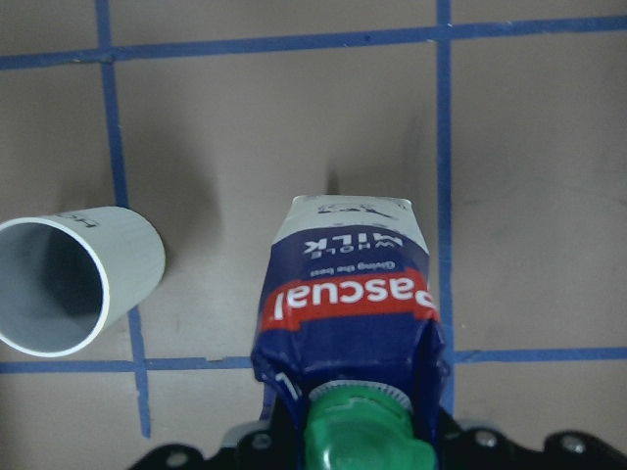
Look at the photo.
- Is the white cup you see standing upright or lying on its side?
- Lying on its side
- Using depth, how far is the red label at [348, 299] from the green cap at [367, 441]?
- 46 mm
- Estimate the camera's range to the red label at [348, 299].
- 149 mm
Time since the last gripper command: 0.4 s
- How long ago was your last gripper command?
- My last gripper command was 0.4 s ago.
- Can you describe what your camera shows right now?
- A Pascual whole milk container with a green cap is right in front of me, close to the dark gripper parts along the bottom of the view. A white cup is on the left, on a pale surface marked with a grid of blue lines.
